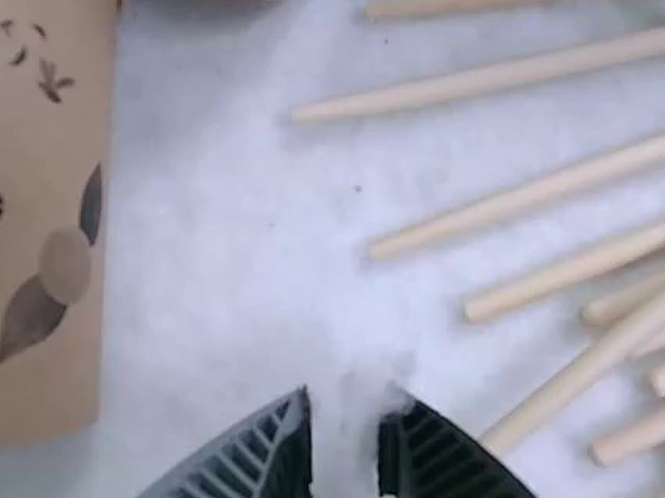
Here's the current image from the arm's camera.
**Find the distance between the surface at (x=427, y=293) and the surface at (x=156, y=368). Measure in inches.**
Around 2.3 in.

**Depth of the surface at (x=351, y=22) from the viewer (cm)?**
The depth is 15.4 cm.

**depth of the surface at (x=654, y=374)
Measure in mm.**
The surface at (x=654, y=374) sits about 122 mm away.

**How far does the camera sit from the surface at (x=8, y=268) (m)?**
0.110 m from the camera.

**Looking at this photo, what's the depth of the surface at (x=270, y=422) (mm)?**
The depth is 121 mm.

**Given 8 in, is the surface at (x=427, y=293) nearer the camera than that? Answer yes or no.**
Yes.

